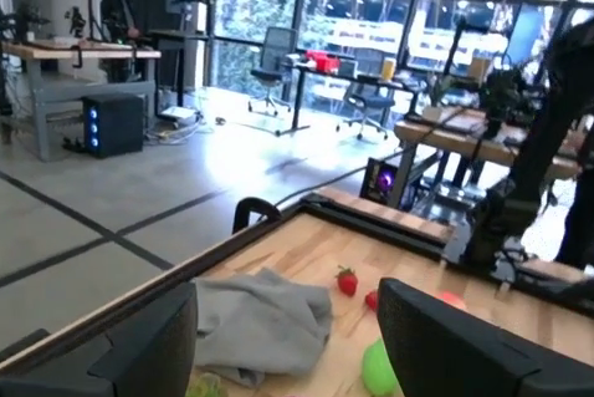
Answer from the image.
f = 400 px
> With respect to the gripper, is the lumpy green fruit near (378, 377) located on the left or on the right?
Right
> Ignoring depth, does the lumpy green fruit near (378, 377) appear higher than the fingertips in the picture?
No
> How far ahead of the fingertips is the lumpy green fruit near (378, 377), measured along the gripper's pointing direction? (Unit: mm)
272 mm
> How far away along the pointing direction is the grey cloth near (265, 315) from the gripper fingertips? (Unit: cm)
33.3 cm
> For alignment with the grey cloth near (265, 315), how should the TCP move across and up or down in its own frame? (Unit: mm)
Right 8 mm, down 214 mm
